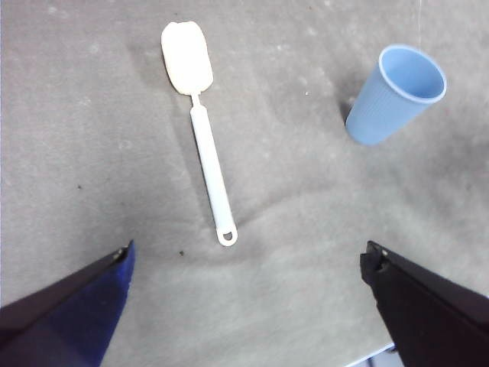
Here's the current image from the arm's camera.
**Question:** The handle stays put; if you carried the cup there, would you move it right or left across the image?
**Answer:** Left

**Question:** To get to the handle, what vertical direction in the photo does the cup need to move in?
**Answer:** Down

